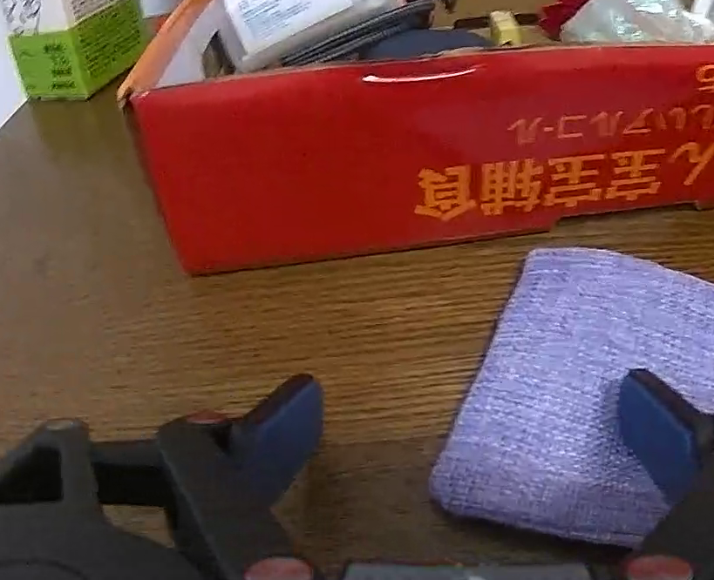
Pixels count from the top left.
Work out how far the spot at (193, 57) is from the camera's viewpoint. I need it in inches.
9.9 in.
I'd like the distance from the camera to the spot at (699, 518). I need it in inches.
2.6 in, roughly.
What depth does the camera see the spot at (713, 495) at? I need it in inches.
Somewhere near 2.8 in.
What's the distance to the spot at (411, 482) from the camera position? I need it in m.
That's 0.158 m.
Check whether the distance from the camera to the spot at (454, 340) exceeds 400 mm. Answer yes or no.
no
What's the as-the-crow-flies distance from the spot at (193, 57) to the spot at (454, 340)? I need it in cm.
It comes to 15.8 cm.
